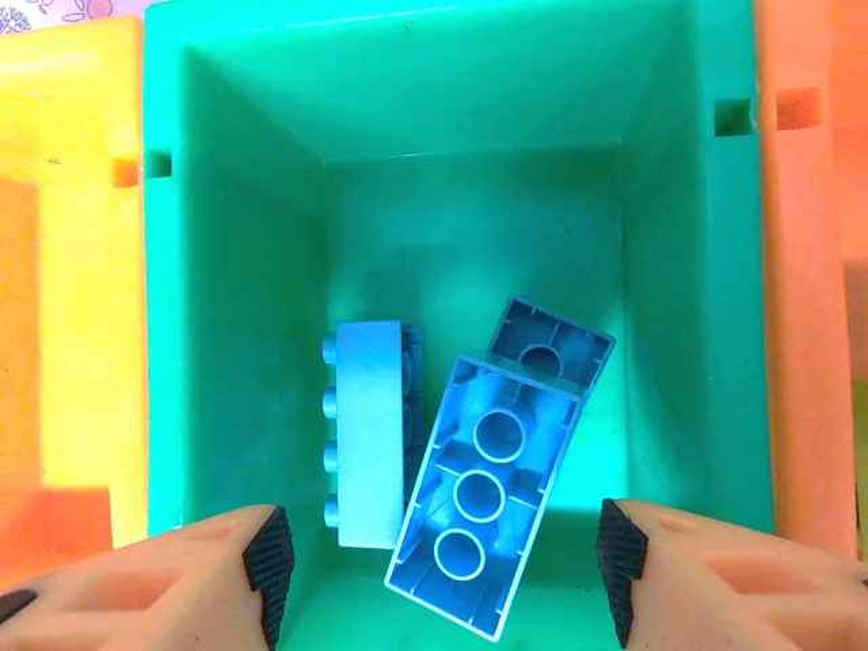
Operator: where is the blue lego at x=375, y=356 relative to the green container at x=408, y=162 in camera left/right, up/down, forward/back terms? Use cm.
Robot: 0.8 to the left; 6.4 down; 3.2 back
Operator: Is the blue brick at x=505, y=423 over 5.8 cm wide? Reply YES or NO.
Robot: NO.
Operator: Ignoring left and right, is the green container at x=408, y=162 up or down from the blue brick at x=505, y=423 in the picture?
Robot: up
